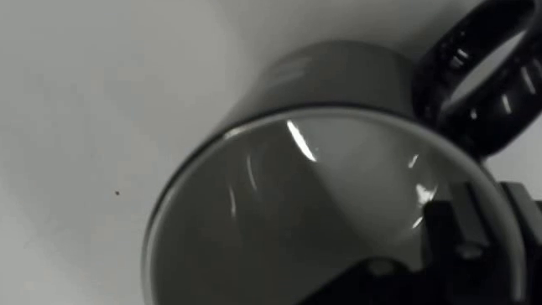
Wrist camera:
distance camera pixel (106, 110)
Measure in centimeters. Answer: 25.3 cm
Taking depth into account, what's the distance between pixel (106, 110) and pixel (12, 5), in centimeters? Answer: 5.0 cm
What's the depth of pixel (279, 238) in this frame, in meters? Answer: 0.226 m
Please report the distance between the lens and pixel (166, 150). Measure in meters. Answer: 0.253 m
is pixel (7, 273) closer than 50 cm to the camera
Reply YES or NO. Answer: YES
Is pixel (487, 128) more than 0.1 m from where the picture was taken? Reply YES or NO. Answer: YES
